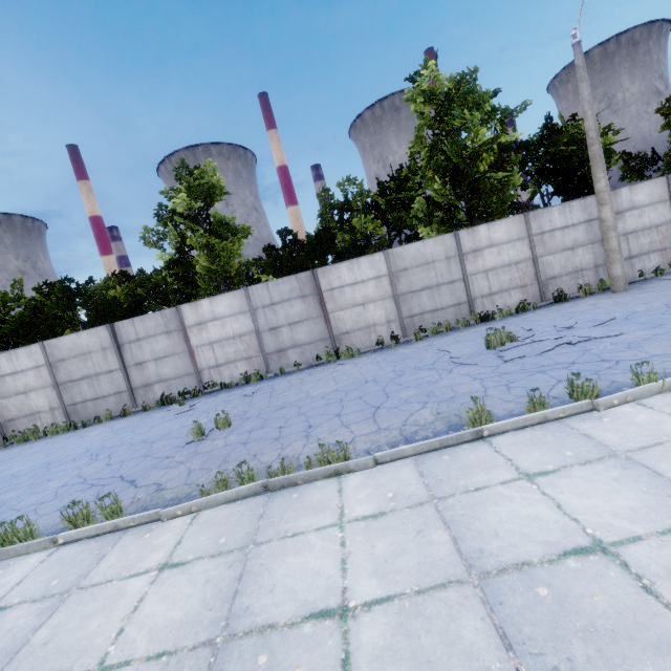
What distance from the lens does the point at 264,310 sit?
44.9 ft

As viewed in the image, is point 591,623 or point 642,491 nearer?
point 591,623

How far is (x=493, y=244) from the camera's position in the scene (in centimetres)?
1348

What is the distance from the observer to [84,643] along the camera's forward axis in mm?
2889

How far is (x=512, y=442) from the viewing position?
4.23 metres

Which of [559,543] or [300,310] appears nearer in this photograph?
[559,543]

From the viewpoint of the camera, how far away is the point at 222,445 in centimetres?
699

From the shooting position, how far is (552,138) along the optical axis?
18.3 m

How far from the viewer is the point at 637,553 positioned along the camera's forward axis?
240cm

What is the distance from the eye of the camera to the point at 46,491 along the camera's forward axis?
7.01m

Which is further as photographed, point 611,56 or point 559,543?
point 611,56

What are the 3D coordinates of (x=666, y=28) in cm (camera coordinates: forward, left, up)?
(7569, -7462, 6918)

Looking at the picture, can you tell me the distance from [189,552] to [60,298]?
1929 cm

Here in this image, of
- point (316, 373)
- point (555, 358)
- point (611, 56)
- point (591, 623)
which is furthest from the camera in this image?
point (611, 56)

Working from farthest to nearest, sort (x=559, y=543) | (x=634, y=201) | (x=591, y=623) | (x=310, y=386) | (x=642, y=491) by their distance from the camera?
1. (x=634, y=201)
2. (x=310, y=386)
3. (x=642, y=491)
4. (x=559, y=543)
5. (x=591, y=623)

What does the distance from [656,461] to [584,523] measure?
1.21 metres

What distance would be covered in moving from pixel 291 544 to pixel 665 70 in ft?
406

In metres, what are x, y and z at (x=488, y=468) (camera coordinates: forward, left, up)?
(3.84, -1.75, -1.52)

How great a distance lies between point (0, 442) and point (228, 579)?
682 inches

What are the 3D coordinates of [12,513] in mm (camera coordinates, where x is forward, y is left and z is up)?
(6297, 6071, -3335)

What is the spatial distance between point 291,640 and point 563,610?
73.0 inches

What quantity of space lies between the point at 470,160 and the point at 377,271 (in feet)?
19.5

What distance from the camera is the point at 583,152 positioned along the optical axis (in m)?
18.2
